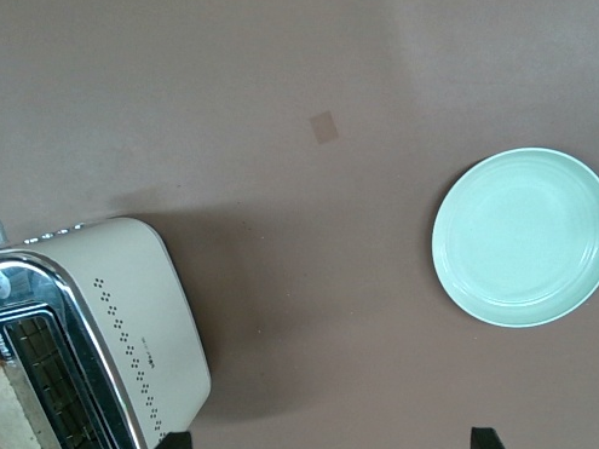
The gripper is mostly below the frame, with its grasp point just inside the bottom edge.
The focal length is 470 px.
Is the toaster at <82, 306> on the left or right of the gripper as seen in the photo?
Left
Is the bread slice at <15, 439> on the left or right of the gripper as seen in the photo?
Left
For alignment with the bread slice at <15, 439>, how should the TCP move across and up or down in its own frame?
Left: 27.6cm, down: 10.2cm
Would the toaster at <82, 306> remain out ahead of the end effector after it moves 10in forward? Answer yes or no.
No
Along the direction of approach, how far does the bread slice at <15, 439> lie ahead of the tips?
Roughly 20.8cm
